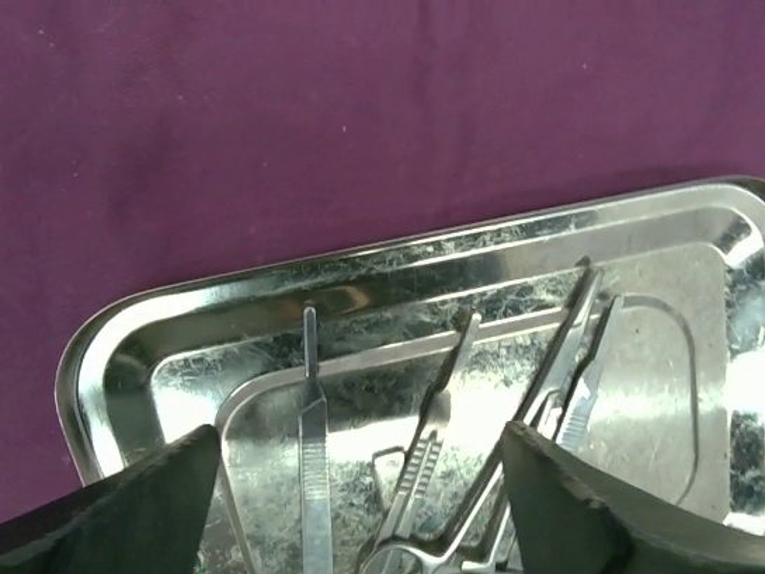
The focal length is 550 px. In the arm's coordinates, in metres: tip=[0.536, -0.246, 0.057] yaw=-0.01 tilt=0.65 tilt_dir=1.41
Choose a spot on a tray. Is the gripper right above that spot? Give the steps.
Tray: pixel (396, 267)
Spot straight below the gripper: (352, 394)
Offset right in the picture ≈ 0.015 m
Offset up in the picture ≈ 0.042 m
Picture right, in the arm's axes = (cos(yaw), sin(yaw)) = (cos(-0.01), sin(-0.01)) = (1.000, -0.010)
Picture up, in the arm's axes = (-sin(yaw), cos(yaw)) = (0.010, 1.000)
Move = offset right · picture right + offset up · picture up = 0.015 · (1.000, -0.010) + 0.042 · (0.010, 1.000) = (0.015, 0.042) m
Target = tip + move = (0.536, -0.246) + (0.015, 0.042) = (0.551, -0.204) m
Length of the move = √(0.015² + 0.042²) = 0.045 m
Lined up (within 0.02 m)? 0.045 ≥ 0.02, so no
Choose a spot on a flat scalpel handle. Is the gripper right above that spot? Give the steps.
Flat scalpel handle: pixel (315, 491)
Spot straight below the gripper: (352, 394)
Offset right in the picture ≈ -0.013 m
Offset up in the picture ≈ -0.034 m
Picture right, in the arm's axes = (cos(yaw), sin(yaw)) = (cos(-0.01), sin(-0.01)) = (1.000, -0.010)
Picture up, in the arm's axes = (-sin(yaw), cos(yaw)) = (0.010, 1.000)
Move = offset right · picture right + offset up · picture up = -0.013 · (1.000, -0.010) + (-0.034) · (0.010, 1.000) = (-0.013, -0.034) m
Target = tip + move = (0.536, -0.246) + (-0.013, -0.034) = (0.523, -0.280) m
Length of the move = √((-0.013)² + (-0.034)²) = 0.036 m
Lined up (within 0.02 m)? 0.036 ≥ 0.02, so no
